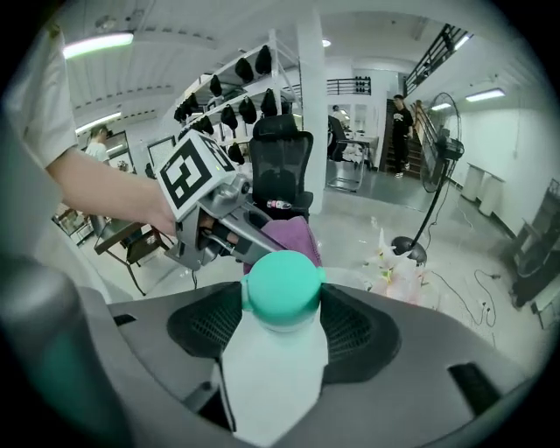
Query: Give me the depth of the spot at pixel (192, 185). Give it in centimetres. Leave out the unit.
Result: 10.7
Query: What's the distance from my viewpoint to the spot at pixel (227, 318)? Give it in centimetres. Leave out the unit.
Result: 7.2
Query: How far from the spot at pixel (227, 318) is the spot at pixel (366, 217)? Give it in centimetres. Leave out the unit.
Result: 196.0
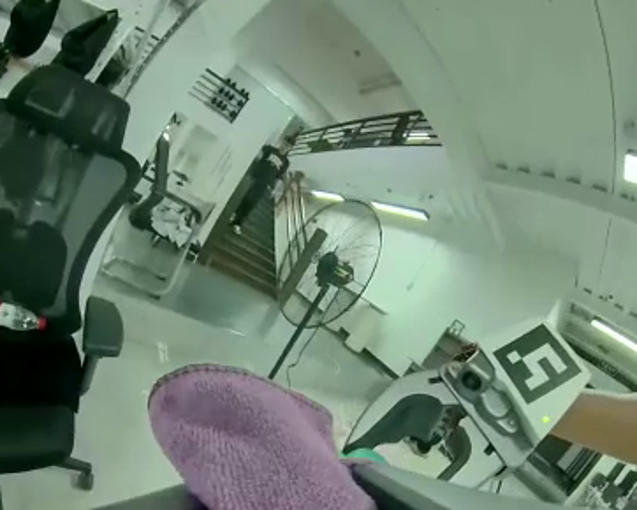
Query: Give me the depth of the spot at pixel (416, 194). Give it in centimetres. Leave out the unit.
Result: 425.5
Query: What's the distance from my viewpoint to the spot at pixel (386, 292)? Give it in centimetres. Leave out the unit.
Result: 420.6
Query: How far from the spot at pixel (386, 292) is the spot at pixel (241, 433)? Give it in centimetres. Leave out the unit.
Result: 431.8
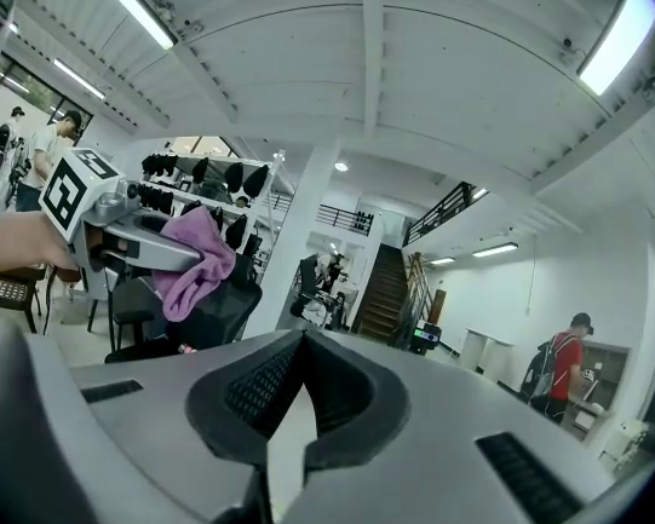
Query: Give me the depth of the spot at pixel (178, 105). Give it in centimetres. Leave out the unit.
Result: 184.8
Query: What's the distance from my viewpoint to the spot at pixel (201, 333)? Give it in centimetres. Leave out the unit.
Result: 93.8
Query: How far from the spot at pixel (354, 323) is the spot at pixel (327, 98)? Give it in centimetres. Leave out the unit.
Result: 359.6
